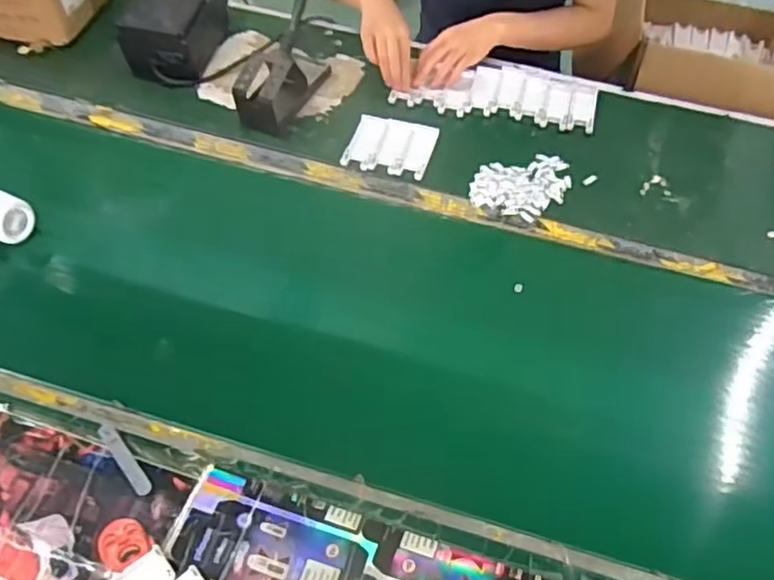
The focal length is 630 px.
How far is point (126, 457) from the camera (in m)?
0.65
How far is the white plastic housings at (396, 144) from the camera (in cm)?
91.0
